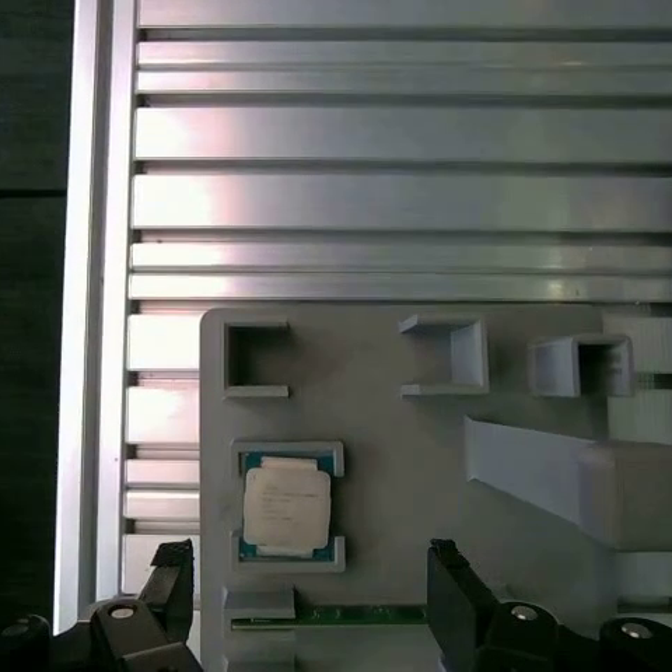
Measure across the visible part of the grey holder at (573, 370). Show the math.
Physical span ≈ 4.9 cm
Opposite edges: (528, 367), (632, 364)
Span in the image = √((632 − 528)² + (367 − 364)²) = 104 px
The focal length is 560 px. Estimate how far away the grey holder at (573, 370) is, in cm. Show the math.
Depth = focal length × physical span ÷ span in the image = 560 × 4.9 ÷ 104 = 26.4 cm
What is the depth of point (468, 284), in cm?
30.7
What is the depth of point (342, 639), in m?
0.29
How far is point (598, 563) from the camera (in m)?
0.29
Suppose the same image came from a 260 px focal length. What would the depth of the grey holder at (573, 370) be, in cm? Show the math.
Depth = focal length × physical span ÷ span in the image = 260 × 4.9 ÷ 104 = 12.2 cm
